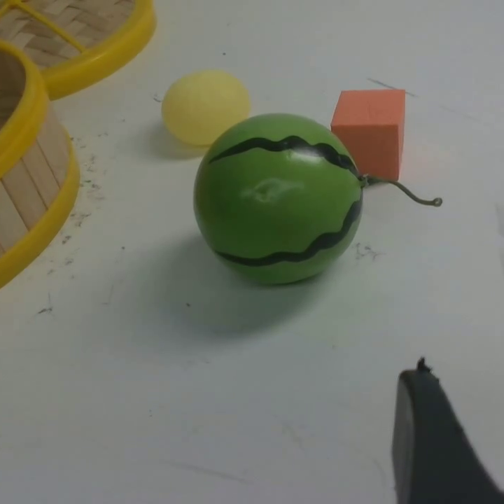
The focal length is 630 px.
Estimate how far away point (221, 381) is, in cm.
27.0
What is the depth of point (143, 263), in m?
0.33
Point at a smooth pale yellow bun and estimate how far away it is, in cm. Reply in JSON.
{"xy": [206, 103], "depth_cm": 37.9}
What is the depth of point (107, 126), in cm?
44.0
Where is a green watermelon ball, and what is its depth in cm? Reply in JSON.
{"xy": [277, 180], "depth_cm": 25.5}
